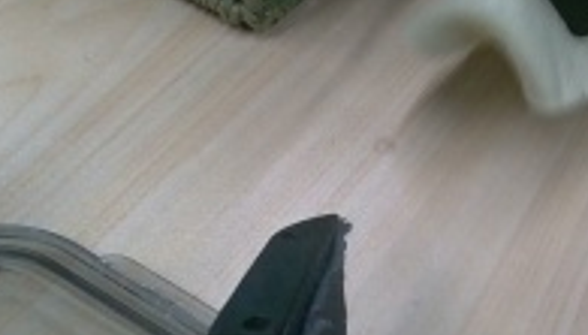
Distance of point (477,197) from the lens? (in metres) 0.169 metres.
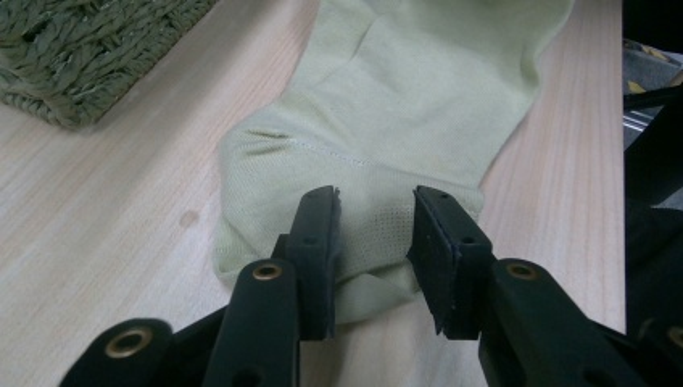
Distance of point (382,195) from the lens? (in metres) 0.103 metres.
